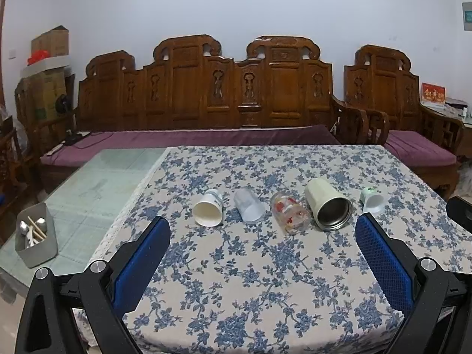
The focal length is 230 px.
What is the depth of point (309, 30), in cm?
150.6
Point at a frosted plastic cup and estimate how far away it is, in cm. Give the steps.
Location: (252, 209)
Edge pixels: (241, 188), (258, 221)
Size in the image = √((258 - 241)² + (221 - 188)²) = 37 px
Actual size ≈ 9.3 cm
Distance from the camera = focal length × actual size / size in the image = 230 × 9.3 / 37 = 57.8 cm
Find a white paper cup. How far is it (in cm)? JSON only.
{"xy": [208, 211], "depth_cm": 51.8}
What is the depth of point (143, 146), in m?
1.282
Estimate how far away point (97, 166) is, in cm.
79.1
